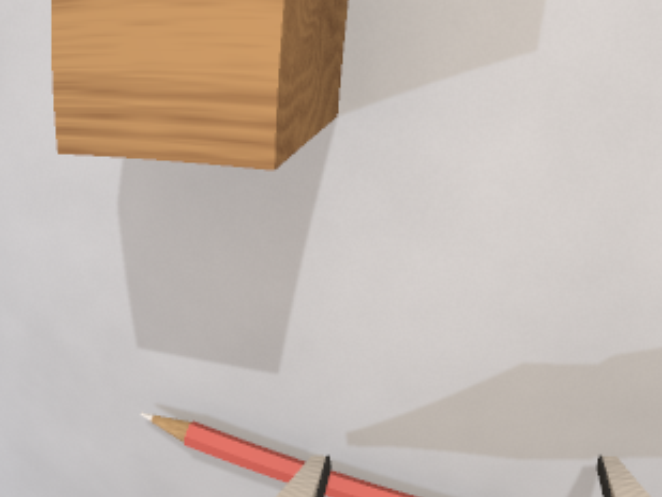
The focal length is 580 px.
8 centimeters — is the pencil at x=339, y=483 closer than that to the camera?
Nope.

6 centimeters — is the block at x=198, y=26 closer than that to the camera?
Nope.

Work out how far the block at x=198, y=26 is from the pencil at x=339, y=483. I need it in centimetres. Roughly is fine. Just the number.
13

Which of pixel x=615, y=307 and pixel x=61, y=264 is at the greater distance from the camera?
pixel x=61, y=264

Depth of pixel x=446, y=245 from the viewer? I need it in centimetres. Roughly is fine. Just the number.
13

